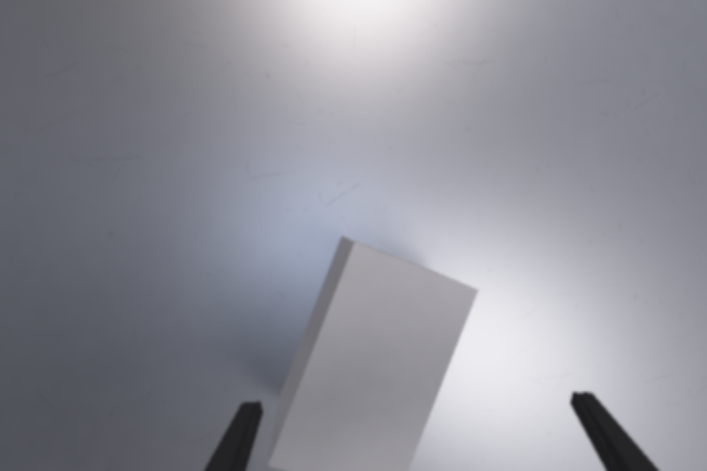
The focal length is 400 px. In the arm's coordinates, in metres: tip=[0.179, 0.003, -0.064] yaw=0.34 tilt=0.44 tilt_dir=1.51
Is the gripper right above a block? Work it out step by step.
Block: pixel (368, 369)
Spot straight below the gripper: (408, 387)
Error right in the picture ≈ -0.014 m
Error up in the picture ≈ 0.008 m
Picture right, in the arm's axes = (cos(yaw), sin(yaw)) = (cos(0.34), sin(0.34)) = (0.943, 0.333)
Picture up, in the arm's axes = (-sin(yaw), cos(yaw)) = (-0.333, 0.943)
Move = error right × picture right + error up × picture up = -0.014 × (0.943, 0.333) + 0.008 × (-0.333, 0.943) = (-0.016, 0.003) m
Target = tip + move = (0.179, 0.003) + (-0.016, 0.003) = (0.163, 0.006) m
Distance to move = √((-0.016)² + 0.003²) = 0.016 m
Lined up (within 0.02 m)? 0.016 < 0.02, so yes
